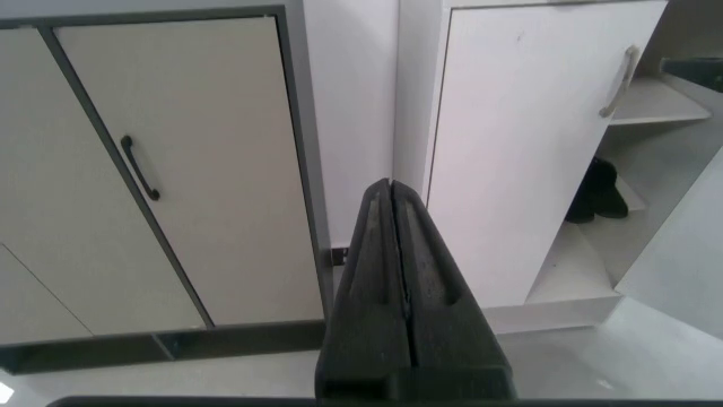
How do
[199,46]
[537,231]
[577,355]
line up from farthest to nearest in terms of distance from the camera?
1. [577,355]
2. [537,231]
3. [199,46]

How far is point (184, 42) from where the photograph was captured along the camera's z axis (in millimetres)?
382

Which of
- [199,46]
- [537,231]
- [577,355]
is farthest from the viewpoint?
[577,355]

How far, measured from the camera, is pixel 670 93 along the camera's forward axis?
62.2 cm

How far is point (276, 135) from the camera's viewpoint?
466 millimetres

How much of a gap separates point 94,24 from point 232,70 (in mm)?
133

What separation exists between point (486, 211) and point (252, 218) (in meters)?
0.361

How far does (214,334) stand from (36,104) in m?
0.585

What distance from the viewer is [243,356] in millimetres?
827

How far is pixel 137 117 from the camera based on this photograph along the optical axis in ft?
1.412

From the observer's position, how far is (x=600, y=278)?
80.5 cm

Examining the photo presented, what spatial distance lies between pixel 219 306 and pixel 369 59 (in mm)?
536

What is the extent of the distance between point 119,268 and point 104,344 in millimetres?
350

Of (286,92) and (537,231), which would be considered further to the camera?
(537,231)

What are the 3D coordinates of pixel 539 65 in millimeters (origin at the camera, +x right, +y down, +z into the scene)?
(207, -166, 427)

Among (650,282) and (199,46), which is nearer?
(199,46)

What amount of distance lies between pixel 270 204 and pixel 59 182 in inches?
10.70

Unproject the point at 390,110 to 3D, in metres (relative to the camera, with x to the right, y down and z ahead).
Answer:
(0.059, -0.197, 0.743)

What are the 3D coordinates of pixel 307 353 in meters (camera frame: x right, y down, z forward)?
(-0.120, 0.327, 0.832)

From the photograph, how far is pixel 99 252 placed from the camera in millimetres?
569

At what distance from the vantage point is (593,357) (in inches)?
32.32

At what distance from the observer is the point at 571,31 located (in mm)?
404

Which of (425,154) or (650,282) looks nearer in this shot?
(425,154)
